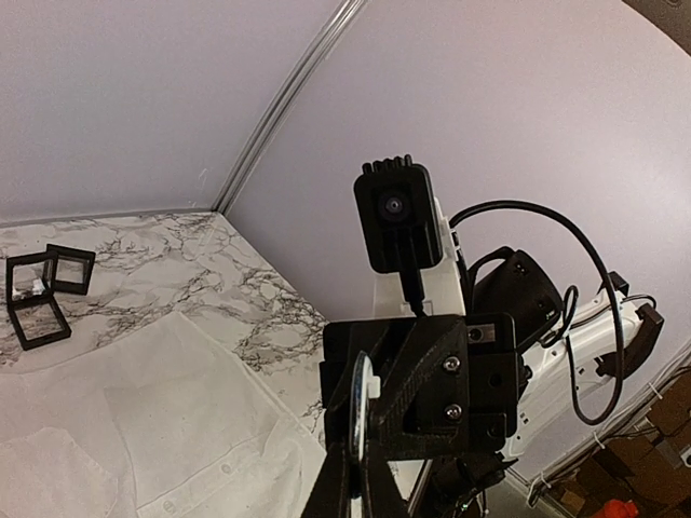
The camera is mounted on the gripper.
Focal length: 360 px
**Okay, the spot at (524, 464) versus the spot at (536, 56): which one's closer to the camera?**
the spot at (536, 56)

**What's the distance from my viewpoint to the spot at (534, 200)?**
about 61.2 centimetres

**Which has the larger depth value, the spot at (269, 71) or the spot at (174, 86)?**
the spot at (269, 71)

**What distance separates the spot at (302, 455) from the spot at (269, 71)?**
about 71.6 centimetres

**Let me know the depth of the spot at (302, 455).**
about 44.1 centimetres

